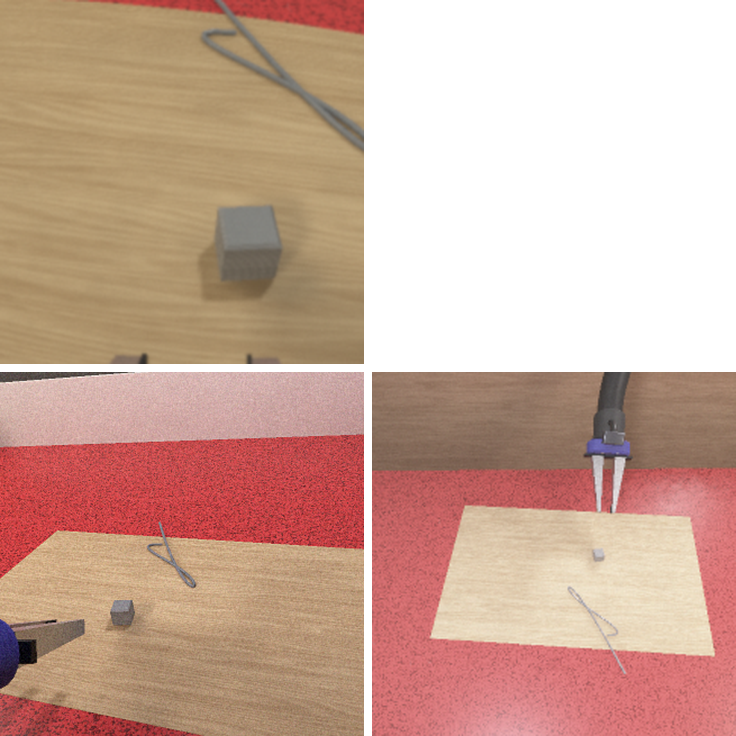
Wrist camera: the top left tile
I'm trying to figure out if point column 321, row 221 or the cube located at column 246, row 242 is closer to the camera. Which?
cube located at column 246, row 242
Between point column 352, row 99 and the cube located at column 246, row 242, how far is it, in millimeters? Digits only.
145
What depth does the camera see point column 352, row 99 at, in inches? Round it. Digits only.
12
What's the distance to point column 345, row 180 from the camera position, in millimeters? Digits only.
269
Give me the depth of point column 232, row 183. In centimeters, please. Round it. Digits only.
26
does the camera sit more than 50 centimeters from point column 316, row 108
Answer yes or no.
No.
